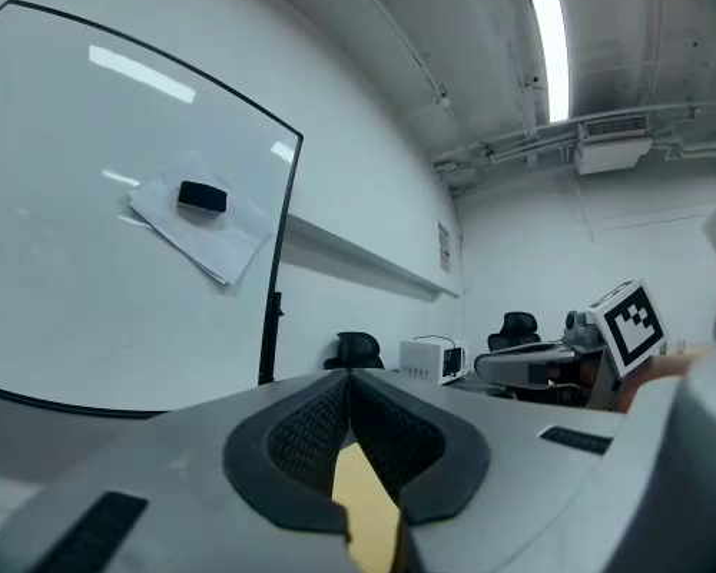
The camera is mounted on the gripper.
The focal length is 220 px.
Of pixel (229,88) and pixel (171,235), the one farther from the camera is pixel (229,88).
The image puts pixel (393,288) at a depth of 1.7 m.
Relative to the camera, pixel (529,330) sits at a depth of 1.5 m.
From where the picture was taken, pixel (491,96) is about 1.5 m away.
